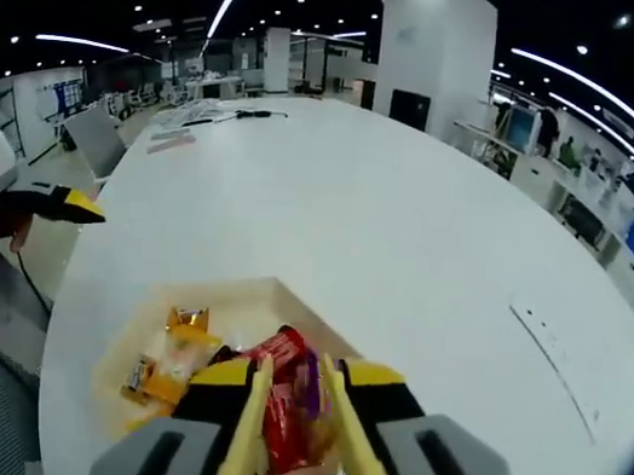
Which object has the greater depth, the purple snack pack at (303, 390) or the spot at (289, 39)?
the spot at (289, 39)

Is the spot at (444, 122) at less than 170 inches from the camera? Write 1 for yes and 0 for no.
1

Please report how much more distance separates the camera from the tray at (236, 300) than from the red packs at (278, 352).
1.9 inches

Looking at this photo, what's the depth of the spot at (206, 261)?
11.1 inches

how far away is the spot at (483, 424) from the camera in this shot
5.9 inches

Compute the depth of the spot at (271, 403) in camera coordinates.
5.9 inches

